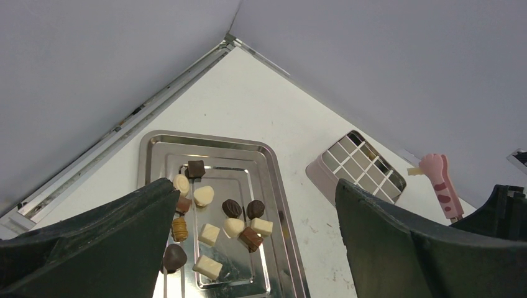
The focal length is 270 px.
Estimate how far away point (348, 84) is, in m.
0.74
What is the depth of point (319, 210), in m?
0.54
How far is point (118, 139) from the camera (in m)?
0.47
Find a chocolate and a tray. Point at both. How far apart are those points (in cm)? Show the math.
Chocolate: at (231, 207), depth ≈ 44.5 cm
Tray: at (262, 273), depth ≈ 41.9 cm
Difference across the image ≈ 11.1 cm
Depth difference = 44.5 − 41.9 = 2.6 cm
Total distance = √(difference across the image² + depth difference²) = √(11.1² + 2.6²) = 11.4 cm
